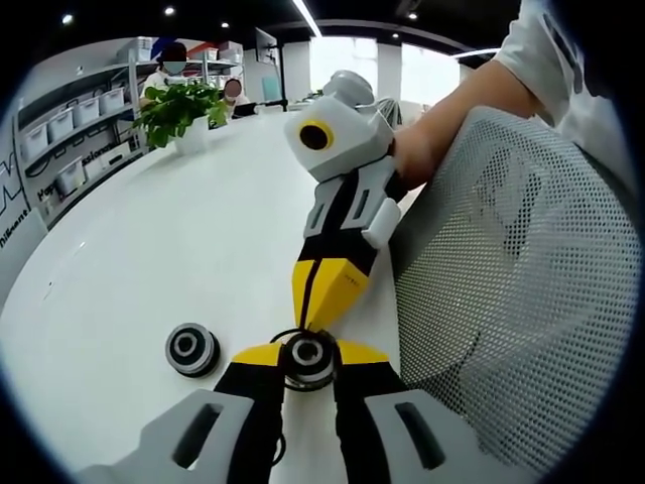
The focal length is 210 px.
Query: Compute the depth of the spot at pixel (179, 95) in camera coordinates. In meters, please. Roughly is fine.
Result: 0.46
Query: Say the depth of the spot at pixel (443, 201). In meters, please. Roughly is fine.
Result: 0.19
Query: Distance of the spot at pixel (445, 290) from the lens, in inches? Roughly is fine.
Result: 7
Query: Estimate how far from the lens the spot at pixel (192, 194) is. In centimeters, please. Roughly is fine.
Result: 35
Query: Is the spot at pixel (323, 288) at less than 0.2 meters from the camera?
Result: yes
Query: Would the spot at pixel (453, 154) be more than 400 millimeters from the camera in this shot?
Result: no
